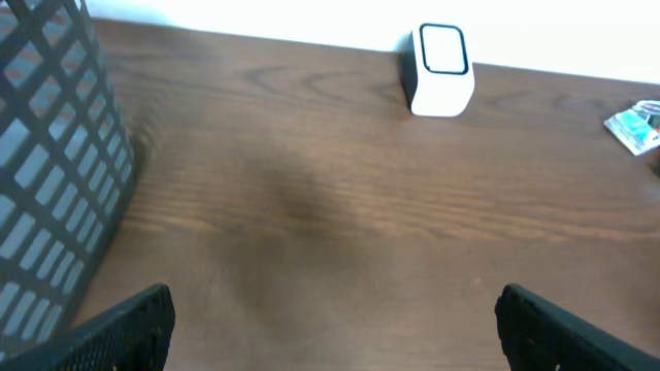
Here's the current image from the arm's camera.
What is the depth value of the grey basket at <65, 147>, in cm? Reply in plain English.
From the viewpoint of this photo, the grey basket at <65, 147> is 22.7 centimetres away.
Do I correct left or right to get aligned with the grey basket at <65, 147>? Reply in plain English.
From the hand's current position, the grey basket at <65, 147> is to the left.
